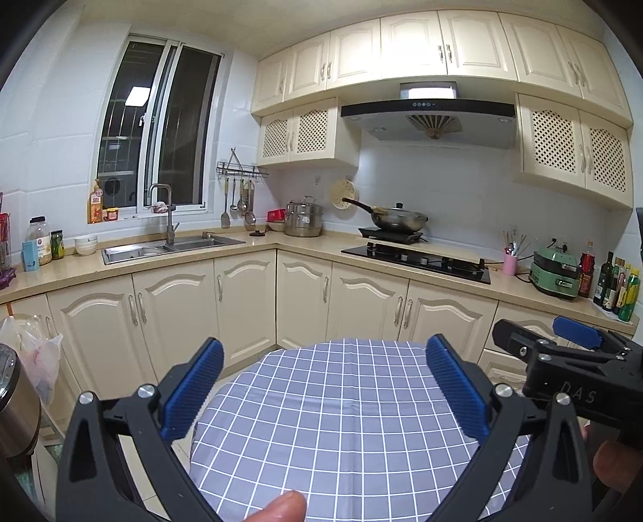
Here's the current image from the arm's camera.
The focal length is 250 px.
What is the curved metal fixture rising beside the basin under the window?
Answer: A kitchen faucet
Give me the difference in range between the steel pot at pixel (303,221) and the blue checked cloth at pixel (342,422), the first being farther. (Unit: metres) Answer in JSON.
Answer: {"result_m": 1.39}
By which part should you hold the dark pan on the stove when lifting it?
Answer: Handle
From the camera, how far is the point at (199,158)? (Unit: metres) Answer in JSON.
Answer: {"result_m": 1.54}
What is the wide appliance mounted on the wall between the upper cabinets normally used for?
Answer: It draws away smoke, steam and smells from cooking.
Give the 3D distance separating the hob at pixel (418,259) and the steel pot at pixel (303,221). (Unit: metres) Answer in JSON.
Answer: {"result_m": 0.91}
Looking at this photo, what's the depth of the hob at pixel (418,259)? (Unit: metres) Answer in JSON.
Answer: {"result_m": 1.11}
